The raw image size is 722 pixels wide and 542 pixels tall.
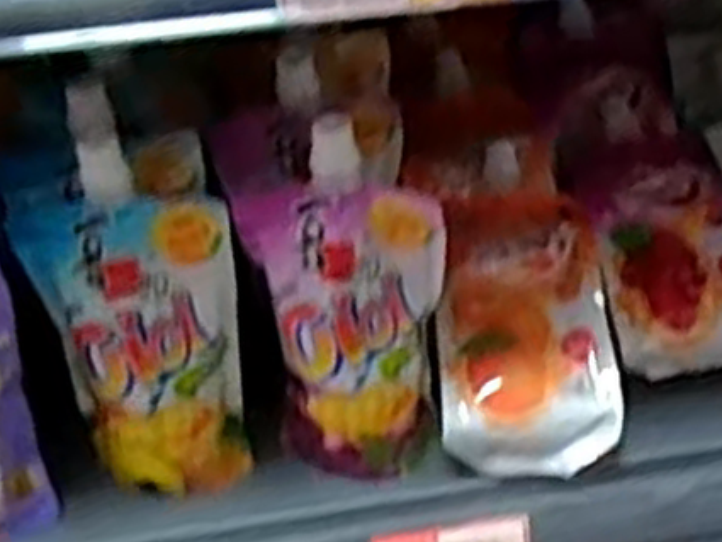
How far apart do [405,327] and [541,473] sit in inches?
3.77

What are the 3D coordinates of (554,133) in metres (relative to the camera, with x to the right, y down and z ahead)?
(0.103, -0.074, 0.626)

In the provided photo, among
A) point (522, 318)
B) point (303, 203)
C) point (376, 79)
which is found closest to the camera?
point (303, 203)

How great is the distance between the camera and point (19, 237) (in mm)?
482

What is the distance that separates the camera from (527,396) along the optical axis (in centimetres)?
51.6

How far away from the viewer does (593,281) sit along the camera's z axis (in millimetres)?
542

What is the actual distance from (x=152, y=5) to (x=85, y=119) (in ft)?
0.43

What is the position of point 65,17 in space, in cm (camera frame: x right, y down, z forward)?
(-9.2, -7.9, 37.5)

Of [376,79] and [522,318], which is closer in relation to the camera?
[522,318]

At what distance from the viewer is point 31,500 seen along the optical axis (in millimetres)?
523

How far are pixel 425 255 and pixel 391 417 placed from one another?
0.08 metres

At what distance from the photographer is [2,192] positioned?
0.52 metres

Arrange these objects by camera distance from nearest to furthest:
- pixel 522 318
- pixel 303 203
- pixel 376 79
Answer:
pixel 303 203, pixel 522 318, pixel 376 79

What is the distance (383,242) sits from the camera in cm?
48.4

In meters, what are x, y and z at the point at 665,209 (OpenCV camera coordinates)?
(0.150, -0.030, 0.577)

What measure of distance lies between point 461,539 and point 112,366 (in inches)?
6.60

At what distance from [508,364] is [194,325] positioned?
138mm

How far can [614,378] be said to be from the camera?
1.701ft

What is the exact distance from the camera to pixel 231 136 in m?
0.54

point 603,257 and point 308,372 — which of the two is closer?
point 308,372

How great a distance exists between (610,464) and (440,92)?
20.6 cm

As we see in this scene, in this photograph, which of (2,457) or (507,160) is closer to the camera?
(2,457)

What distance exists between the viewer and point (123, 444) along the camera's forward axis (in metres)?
0.52
